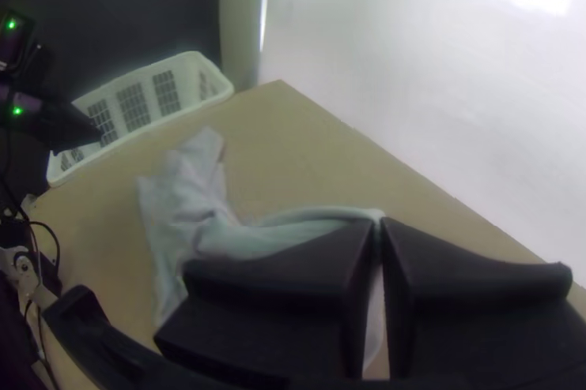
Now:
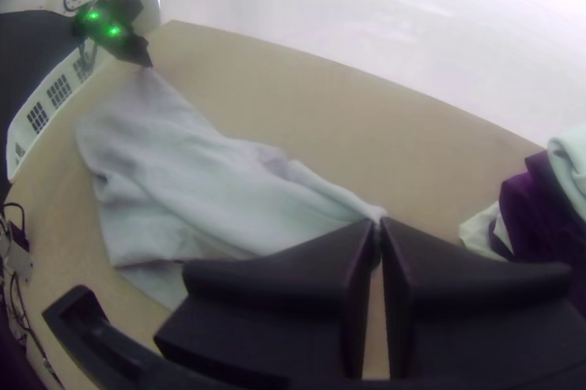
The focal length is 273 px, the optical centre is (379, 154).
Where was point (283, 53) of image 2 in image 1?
[422, 187]
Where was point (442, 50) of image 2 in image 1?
[575, 216]
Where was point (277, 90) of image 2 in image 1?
hidden
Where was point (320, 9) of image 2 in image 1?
[464, 138]
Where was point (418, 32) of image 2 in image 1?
[559, 194]
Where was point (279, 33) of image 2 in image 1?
[406, 143]
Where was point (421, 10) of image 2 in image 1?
[570, 174]
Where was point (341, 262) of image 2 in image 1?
on the gripper
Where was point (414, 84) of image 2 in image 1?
[536, 239]
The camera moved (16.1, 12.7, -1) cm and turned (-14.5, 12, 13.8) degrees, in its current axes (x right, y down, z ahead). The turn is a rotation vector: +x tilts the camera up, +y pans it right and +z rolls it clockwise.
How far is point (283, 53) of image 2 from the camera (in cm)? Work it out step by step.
In image 1: (422, 187)
Lens distortion: too large to triangulate
Estimated depth ≈ 47.8 cm
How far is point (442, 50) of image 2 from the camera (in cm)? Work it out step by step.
In image 1: (575, 216)
Lens distortion: too large to triangulate
Estimated depth ≈ 49.6 cm
